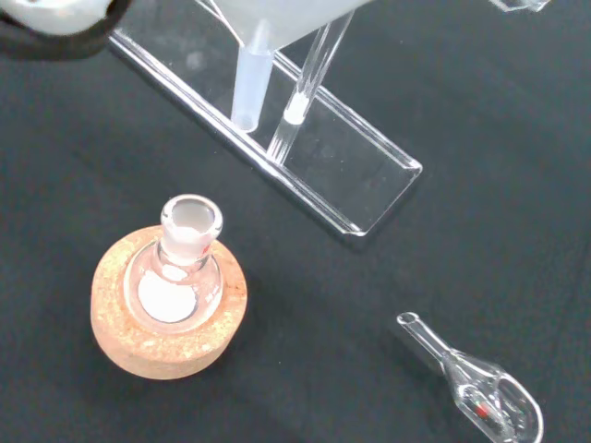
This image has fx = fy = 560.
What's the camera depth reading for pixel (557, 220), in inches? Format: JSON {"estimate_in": 18.6}
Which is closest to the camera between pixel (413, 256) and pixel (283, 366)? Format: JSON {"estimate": "pixel (283, 366)"}
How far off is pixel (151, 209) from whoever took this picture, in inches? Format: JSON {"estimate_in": 13.8}
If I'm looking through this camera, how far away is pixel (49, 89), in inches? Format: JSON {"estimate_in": 14.7}
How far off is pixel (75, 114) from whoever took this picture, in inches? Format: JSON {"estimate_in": 14.6}
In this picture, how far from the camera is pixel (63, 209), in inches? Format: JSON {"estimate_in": 13.0}
